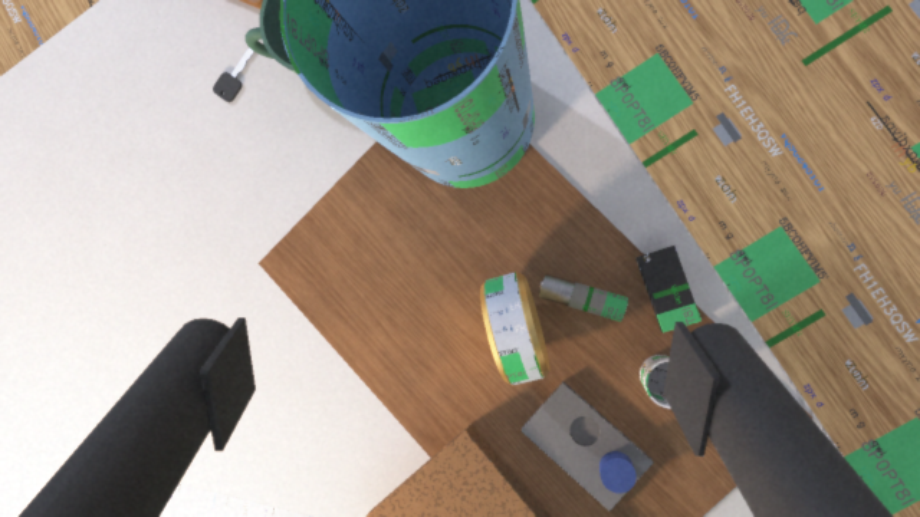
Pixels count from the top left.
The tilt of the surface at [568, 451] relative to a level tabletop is 0 deg.
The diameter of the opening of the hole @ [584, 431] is 0.024 m.
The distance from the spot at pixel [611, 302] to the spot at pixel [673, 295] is 0.051 m.
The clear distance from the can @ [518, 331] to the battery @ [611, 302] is 0.005 m.
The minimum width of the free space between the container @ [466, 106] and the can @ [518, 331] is 0.083 m.
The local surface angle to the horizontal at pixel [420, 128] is 90 deg.
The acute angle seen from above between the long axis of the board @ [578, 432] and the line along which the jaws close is 40 deg.
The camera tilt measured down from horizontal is 79 deg.
